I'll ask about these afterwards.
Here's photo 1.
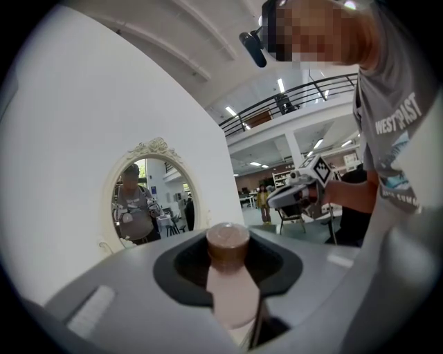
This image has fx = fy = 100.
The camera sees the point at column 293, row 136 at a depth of 2.4 metres.
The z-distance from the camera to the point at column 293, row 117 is 2.4 metres.
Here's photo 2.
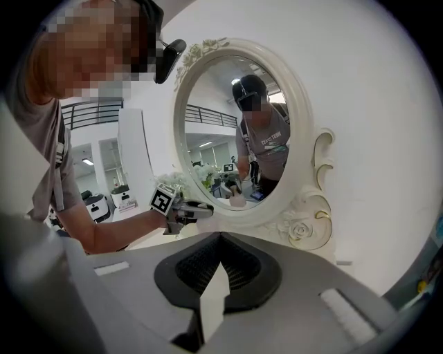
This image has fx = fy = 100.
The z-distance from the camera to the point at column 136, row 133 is 0.9 metres.
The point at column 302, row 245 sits 0.2 metres from the camera.
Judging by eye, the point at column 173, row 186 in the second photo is 0.4 metres from the camera.
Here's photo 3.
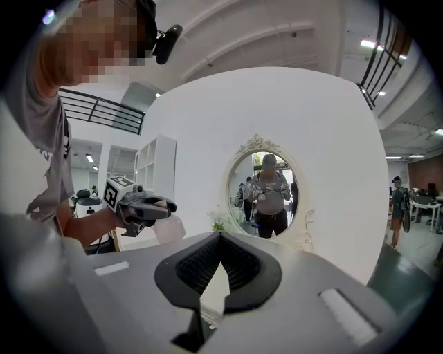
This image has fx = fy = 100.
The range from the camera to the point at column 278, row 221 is 0.6 metres.
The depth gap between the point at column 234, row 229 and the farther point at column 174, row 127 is 0.6 metres.
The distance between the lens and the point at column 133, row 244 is 0.7 metres.
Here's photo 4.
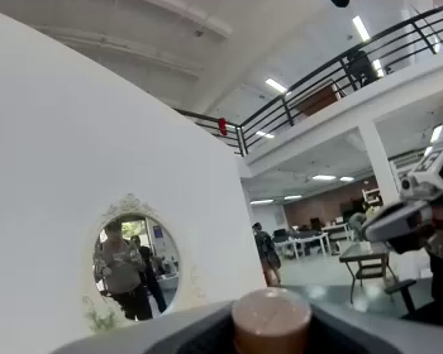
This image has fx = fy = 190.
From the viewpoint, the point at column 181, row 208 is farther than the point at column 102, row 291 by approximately 0.4 metres.
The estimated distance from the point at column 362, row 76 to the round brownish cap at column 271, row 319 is 4.0 metres.
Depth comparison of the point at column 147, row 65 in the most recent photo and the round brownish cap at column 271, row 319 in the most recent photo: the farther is the point at column 147, row 65 in the most recent photo.
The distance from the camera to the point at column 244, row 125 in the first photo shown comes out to 3.4 metres.
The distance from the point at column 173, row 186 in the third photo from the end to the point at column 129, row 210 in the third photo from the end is 1.3 metres.
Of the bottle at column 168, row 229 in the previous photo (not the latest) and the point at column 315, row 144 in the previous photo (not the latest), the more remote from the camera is the point at column 315, row 144 in the previous photo (not the latest).
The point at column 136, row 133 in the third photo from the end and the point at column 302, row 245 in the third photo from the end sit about 1.5 metres from each other.
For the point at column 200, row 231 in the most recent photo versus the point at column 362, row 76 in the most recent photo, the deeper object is the point at column 362, row 76 in the most recent photo.
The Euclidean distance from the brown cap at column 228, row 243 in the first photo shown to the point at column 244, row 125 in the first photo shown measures 3.9 metres.
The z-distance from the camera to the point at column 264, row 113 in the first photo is 3.1 metres.
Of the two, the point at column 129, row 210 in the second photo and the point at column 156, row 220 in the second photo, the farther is the point at column 129, row 210 in the second photo.
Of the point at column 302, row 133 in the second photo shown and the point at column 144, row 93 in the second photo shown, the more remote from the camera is the point at column 144, row 93 in the second photo shown.
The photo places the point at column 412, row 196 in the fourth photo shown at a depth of 0.2 metres.
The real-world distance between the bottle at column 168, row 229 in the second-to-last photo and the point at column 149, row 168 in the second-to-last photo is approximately 1.2 metres.
